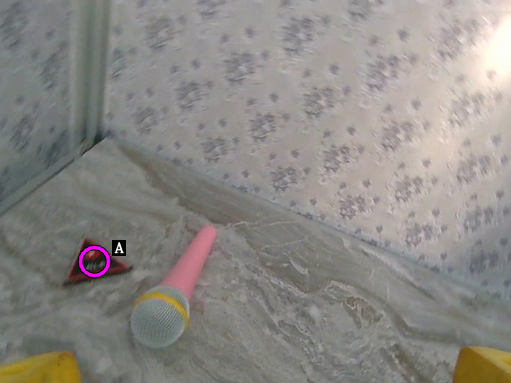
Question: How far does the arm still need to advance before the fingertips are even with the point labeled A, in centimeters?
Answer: 26.8

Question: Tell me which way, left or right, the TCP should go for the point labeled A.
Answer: left

